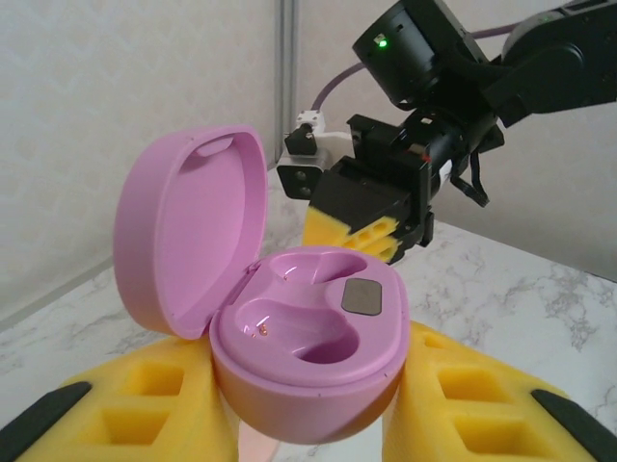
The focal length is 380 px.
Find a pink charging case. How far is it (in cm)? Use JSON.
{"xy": [305, 324], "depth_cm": 7.7}
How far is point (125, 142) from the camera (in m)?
0.540
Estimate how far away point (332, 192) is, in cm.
24.4
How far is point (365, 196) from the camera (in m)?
0.236
